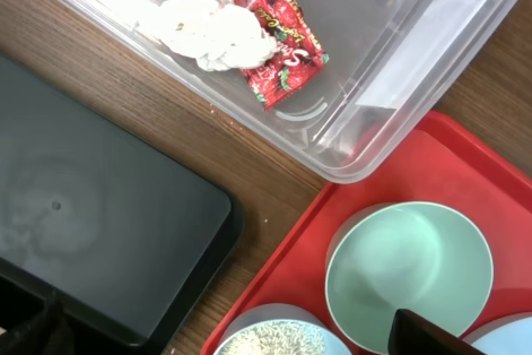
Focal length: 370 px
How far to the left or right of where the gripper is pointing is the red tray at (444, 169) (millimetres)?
Right 171 millimetres.
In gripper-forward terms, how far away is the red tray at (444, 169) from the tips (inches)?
7.9 inches.
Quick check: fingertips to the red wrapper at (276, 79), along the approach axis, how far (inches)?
7.9 inches.
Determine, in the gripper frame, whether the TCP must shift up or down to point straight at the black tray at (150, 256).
Down.
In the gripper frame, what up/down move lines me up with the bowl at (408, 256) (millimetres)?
Down 105 millimetres.
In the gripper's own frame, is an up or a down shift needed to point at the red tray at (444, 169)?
Down.
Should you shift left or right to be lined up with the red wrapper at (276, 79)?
Right.
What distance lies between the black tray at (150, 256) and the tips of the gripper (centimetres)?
22.4 centimetres.
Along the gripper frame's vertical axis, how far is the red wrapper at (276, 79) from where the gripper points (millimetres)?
Up 34 millimetres.
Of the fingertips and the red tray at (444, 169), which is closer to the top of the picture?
The red tray at (444, 169).
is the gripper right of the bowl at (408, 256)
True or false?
False.
